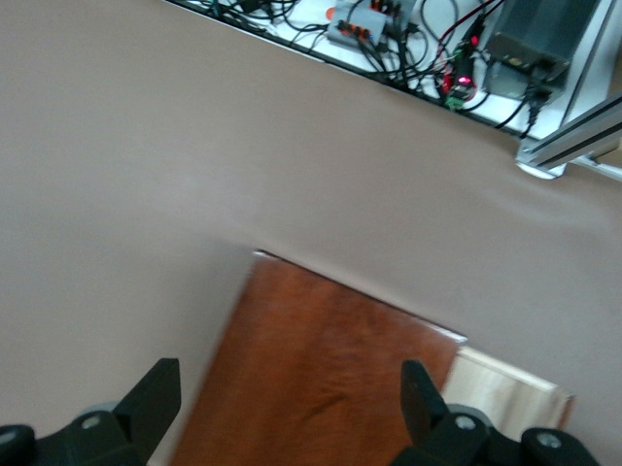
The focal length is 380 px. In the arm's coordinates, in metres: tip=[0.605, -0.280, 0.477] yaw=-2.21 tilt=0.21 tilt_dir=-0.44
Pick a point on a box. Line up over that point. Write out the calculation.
Box: at (331, 369)
Where the gripper would land: (316, 319)
Error right in the picture ≈ 0.017 m
Error up in the picture ≈ -0.056 m
Picture right, in the arm's axes = (cos(yaw), sin(yaw)) = (cos(-2.21), sin(-2.21)) = (-0.597, -0.803)
Picture up, in the arm's axes = (-sin(yaw), cos(yaw)) = (0.803, -0.597)
Move = error right · picture right + error up · picture up = 0.017 · (-0.597, -0.803) + (-0.056) · (0.803, -0.597) = (-0.055, 0.020) m
Goal = tip + move = (0.605, -0.280) + (-0.055, 0.020) = (0.550, -0.260) m
Length of the move = √((-0.055)² + 0.020²) = 0.059 m
Lined up already (within 0.02 m)? 0.059 ≥ 0.02, so no
